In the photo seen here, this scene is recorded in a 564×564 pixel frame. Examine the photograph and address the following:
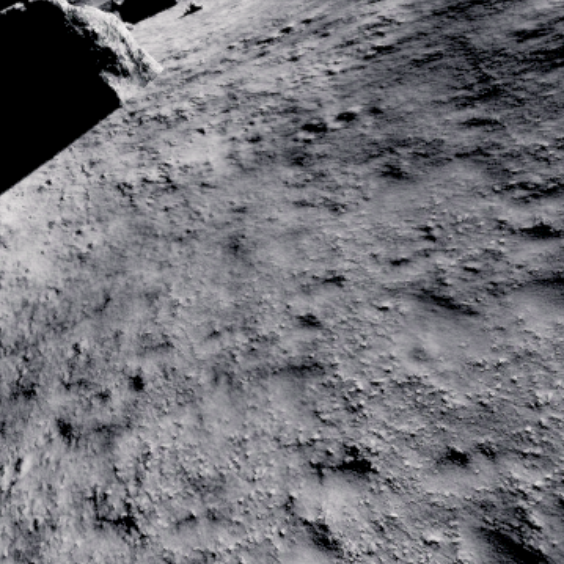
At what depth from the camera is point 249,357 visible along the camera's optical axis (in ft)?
31.5

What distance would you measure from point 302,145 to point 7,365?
10459mm

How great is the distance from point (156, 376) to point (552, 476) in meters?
7.64

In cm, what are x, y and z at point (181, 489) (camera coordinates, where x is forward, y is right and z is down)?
(799, -169, 348)

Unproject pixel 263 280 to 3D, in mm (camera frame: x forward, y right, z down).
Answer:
(11190, -433, 17)

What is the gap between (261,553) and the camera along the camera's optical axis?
6.49m

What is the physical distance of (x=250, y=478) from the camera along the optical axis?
7.51m

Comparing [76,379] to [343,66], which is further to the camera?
[343,66]

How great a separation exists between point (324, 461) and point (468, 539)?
88.9 inches

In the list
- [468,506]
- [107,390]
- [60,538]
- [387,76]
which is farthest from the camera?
[387,76]

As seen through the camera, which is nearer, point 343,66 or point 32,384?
point 32,384

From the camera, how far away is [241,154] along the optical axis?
16635 millimetres

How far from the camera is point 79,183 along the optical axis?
2188 centimetres

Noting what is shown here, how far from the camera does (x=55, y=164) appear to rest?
2512 cm

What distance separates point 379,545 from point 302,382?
312 cm

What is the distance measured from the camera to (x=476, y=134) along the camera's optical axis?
1113 centimetres

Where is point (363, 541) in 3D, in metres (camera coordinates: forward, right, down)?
(6.00, 1.03, 3.27)

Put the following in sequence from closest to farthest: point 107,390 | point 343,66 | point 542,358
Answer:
point 542,358
point 107,390
point 343,66

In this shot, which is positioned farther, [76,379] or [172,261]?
[172,261]

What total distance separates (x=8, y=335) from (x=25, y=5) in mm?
18789

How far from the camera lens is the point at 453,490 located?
596 centimetres

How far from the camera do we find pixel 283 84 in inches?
760

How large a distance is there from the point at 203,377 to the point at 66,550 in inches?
153
